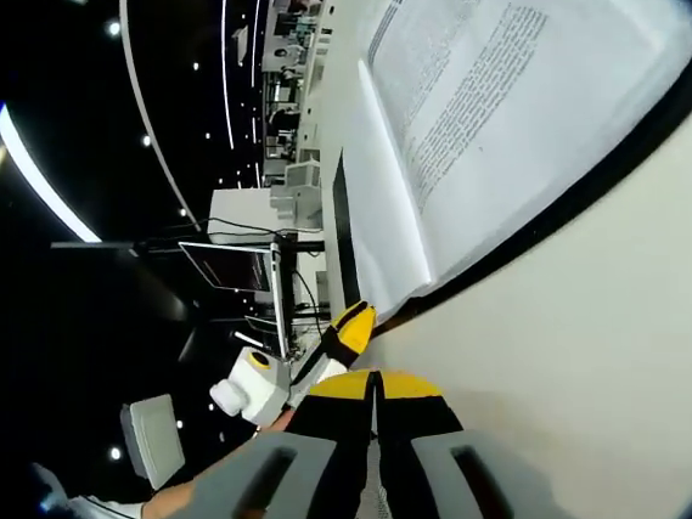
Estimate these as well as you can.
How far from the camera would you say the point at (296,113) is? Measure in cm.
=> 415.1
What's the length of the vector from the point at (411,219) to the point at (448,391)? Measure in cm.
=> 11.7
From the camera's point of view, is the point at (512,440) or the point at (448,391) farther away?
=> point at (448,391)
